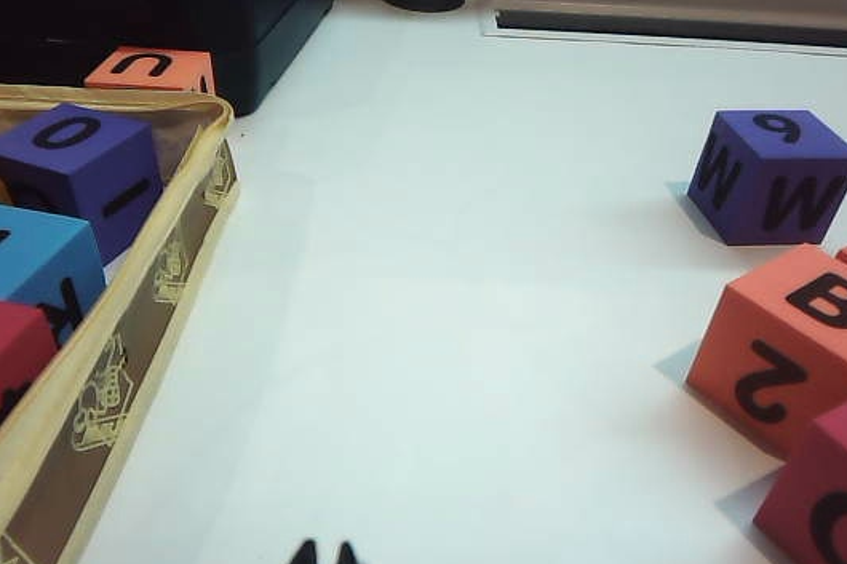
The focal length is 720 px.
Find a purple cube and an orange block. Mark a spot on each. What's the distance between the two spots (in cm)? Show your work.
Purple cube: pixel (774, 173), depth ≈ 34.1 cm
Orange block: pixel (799, 337), depth ≈ 24.0 cm
Difference across the image ≈ 8.2 cm
Depth difference = 34.1 − 24.0 = 10.1 cm
Distance = √(difference across the image² + depth difference²) = √(8.2² + 10.1²) = 13.0 cm
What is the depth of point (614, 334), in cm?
31.0
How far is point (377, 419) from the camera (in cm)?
26.9
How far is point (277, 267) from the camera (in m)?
0.34
